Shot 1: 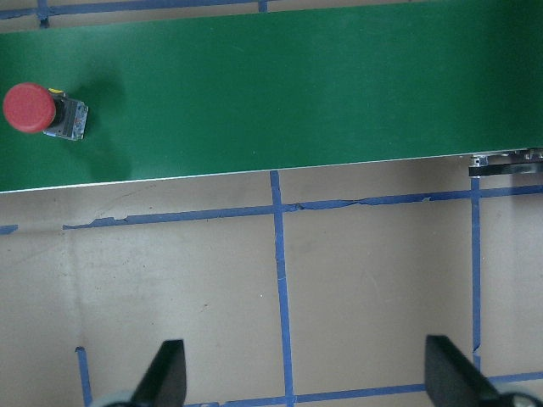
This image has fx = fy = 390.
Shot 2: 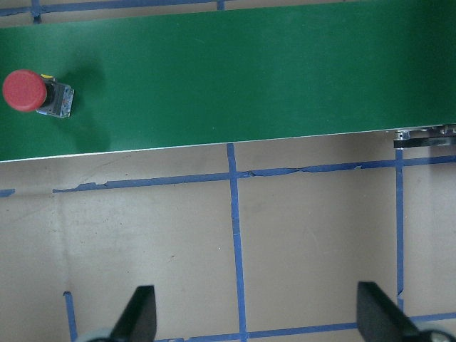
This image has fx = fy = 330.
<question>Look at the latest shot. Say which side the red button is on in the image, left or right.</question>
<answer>left</answer>
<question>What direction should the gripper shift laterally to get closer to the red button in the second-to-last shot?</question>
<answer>left</answer>
